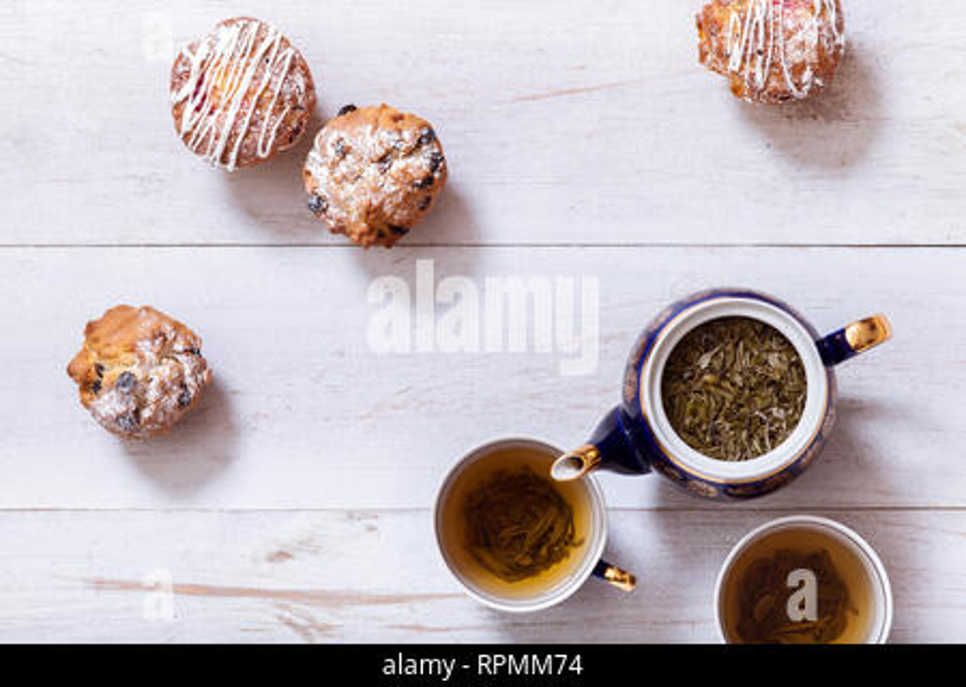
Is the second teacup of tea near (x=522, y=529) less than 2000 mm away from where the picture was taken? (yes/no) yes
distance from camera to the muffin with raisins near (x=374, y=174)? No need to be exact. 774 mm
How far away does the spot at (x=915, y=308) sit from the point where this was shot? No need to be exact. 807 mm
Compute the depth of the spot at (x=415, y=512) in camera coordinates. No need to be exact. 809 mm
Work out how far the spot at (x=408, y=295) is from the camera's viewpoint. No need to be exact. 812 mm
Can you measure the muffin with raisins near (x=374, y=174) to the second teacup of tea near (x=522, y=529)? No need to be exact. 186 mm
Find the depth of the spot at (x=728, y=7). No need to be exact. 775 mm
